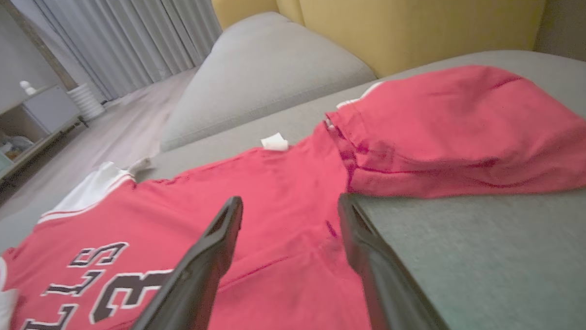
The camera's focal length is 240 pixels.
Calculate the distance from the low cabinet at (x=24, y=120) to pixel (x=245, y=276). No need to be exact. 291 cm
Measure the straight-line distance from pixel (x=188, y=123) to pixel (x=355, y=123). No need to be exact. 46 cm
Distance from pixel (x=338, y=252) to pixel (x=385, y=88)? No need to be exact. 18 cm
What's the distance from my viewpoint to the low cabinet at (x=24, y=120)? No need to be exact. 193 cm
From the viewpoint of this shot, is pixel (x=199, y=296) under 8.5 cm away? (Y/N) Y
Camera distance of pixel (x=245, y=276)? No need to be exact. 15 cm
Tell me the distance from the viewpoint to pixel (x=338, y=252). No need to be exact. 15 cm
